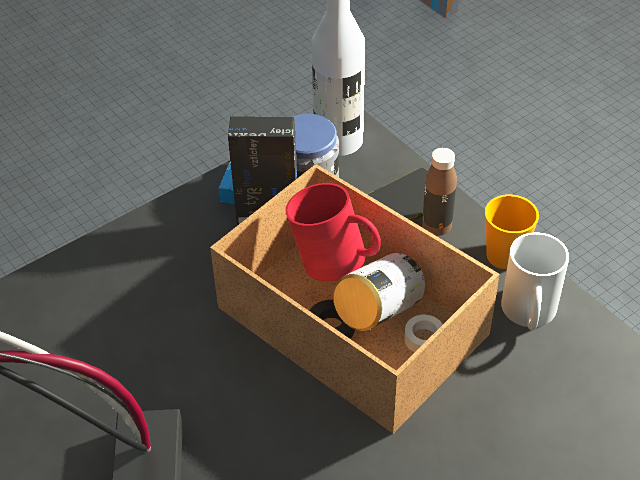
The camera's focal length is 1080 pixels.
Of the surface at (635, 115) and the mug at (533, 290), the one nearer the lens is the mug at (533, 290).
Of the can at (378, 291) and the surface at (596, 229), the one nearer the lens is the can at (378, 291).
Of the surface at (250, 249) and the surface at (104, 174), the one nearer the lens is the surface at (250, 249).
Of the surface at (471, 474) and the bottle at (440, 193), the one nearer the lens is the surface at (471, 474).
